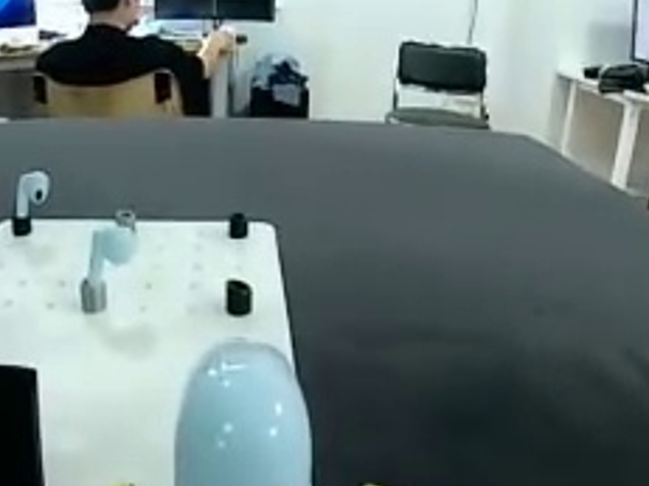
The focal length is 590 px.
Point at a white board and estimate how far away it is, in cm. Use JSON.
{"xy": [167, 321], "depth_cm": 23.6}
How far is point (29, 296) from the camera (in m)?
0.25
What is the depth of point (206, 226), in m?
0.33
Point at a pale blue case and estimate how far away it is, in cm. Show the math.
Position in the image: (245, 459)
Opposite edges: (175, 480), (310, 480)
Apparent size = 310 - 175 = 135 px
Real size ~ 2.2 cm
Depth = focal length * real size / apparent size = 590 * 2.2 / 135 = 9.6 cm
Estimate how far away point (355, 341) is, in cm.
23.7
